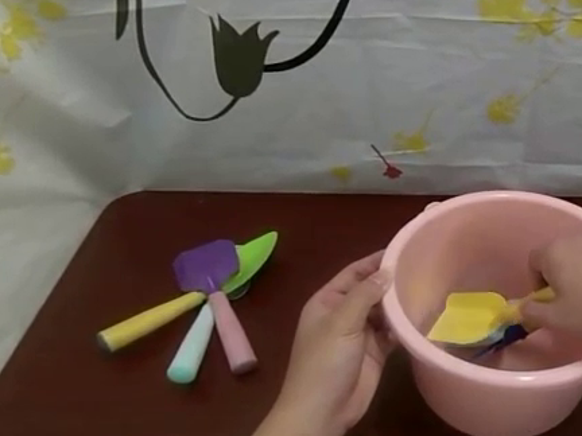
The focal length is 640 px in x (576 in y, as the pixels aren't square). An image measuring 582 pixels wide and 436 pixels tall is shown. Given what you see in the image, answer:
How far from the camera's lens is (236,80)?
71.5cm

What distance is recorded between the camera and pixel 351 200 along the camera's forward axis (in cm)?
88.5

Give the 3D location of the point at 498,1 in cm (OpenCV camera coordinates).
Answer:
(19.4, -23.3, 58.3)

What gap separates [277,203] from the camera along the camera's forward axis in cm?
88.5

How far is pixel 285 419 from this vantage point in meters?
0.49

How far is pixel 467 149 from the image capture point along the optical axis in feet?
2.45

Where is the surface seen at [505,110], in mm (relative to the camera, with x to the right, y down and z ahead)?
(235, -134, 686)

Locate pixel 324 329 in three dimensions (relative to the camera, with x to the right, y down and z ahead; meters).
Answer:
(0.026, 0.092, 0.495)

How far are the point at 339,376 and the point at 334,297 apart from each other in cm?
7.4

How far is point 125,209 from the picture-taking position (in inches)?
35.67

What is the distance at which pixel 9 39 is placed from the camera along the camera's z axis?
0.67 m

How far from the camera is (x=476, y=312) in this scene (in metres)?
0.58

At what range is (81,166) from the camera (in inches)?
32.99
